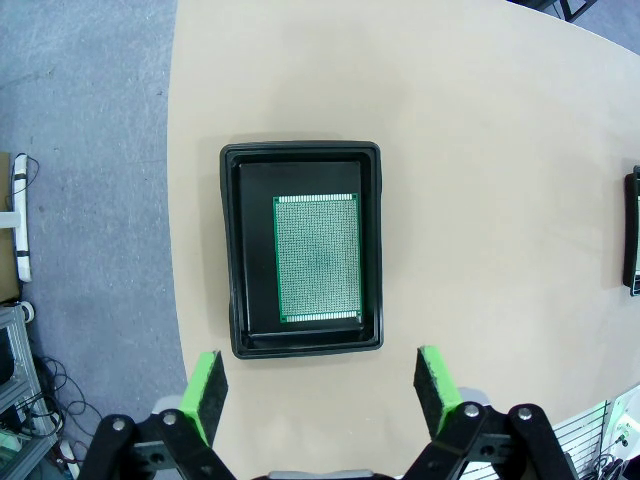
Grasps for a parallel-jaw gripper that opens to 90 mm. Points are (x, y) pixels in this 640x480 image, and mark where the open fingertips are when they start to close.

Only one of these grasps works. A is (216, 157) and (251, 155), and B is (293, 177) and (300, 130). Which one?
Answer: B

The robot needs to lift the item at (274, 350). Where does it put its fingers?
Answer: [[219, 253], [254, 252]]

